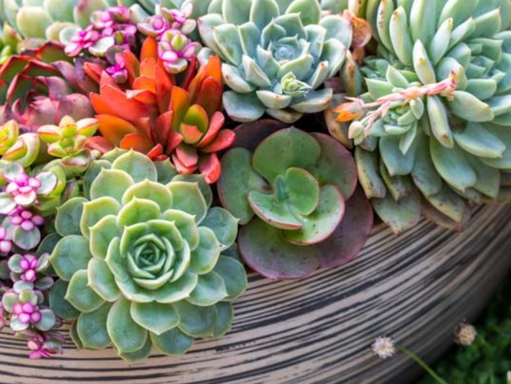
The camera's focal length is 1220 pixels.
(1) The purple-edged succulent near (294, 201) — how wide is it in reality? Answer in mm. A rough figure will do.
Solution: Roughly 99 millimetres.
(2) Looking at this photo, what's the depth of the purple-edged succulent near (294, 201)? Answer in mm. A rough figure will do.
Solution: Roughly 731 millimetres.
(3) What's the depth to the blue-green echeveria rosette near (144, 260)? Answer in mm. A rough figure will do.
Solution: Roughly 683 millimetres.
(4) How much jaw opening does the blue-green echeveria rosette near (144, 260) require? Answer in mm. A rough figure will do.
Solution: Roughly 119 millimetres.
